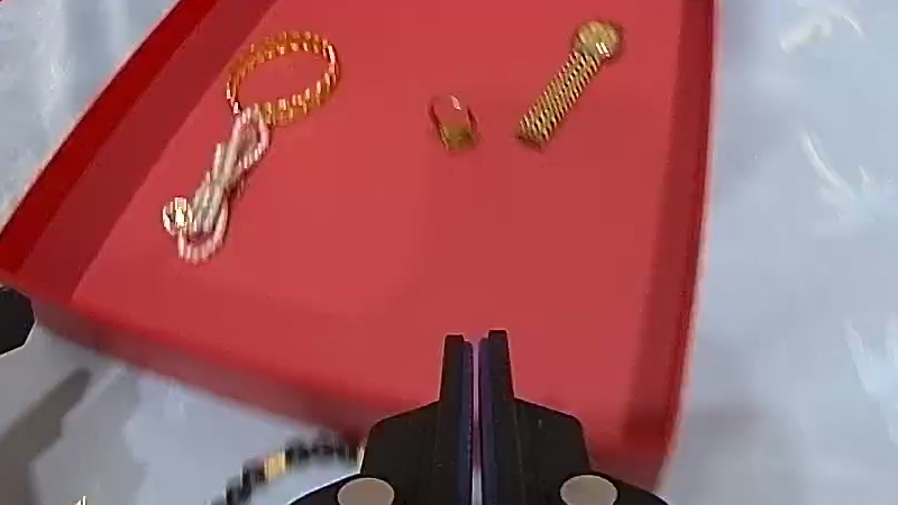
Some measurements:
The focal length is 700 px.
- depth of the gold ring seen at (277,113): 0.303 m.
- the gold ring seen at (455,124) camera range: 0.280 m.
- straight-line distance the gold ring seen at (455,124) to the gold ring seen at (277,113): 0.084 m.
